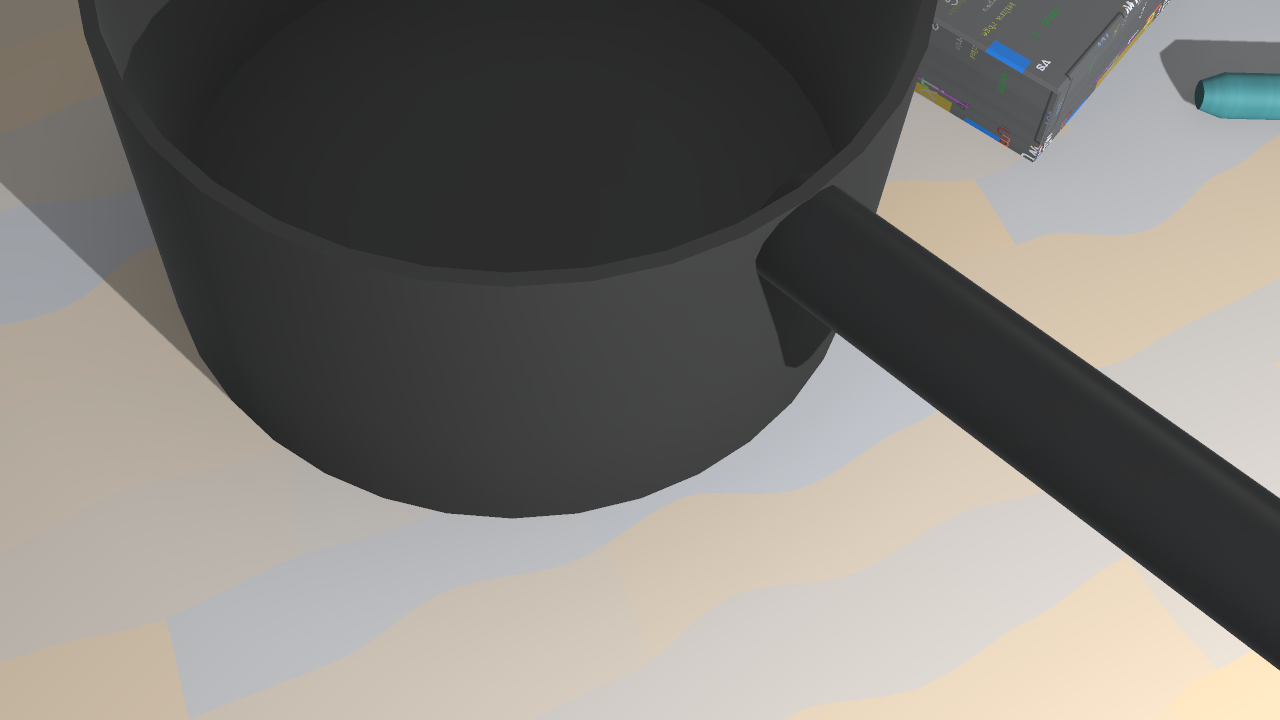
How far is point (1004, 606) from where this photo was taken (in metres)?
0.408

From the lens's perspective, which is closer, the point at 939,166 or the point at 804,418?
the point at 804,418

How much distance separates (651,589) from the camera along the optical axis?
40.6 cm

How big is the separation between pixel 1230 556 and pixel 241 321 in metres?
0.193

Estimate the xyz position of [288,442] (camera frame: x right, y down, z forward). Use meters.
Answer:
(-0.077, 0.018, 0.415)

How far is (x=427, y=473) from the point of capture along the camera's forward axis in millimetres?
398

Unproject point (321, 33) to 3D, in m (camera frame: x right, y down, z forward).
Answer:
(-0.080, -0.082, 0.477)

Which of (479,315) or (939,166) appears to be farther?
(939,166)

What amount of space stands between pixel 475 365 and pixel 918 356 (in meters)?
0.084

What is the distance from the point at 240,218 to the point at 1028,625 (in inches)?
7.39

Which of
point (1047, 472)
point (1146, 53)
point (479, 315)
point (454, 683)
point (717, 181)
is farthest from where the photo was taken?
point (1146, 53)

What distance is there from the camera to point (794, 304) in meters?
0.381

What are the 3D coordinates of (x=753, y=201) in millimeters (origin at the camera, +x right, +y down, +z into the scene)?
(27, -38, 456)

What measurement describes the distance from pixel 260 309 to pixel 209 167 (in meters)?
0.100

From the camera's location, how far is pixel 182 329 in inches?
17.10

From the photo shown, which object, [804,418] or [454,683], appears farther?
[804,418]

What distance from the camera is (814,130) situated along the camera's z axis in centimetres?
46.8

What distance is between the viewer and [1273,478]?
428 mm

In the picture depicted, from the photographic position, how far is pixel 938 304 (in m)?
0.326

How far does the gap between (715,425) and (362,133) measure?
0.402 feet

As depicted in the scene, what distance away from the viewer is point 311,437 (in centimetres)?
40.4

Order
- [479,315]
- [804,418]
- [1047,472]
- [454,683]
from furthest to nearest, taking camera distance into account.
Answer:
1. [804,418]
2. [454,683]
3. [479,315]
4. [1047,472]

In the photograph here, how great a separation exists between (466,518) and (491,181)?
0.088m
